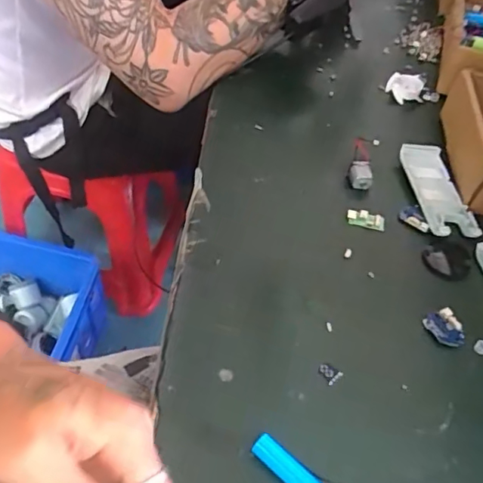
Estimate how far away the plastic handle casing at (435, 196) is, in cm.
47.4
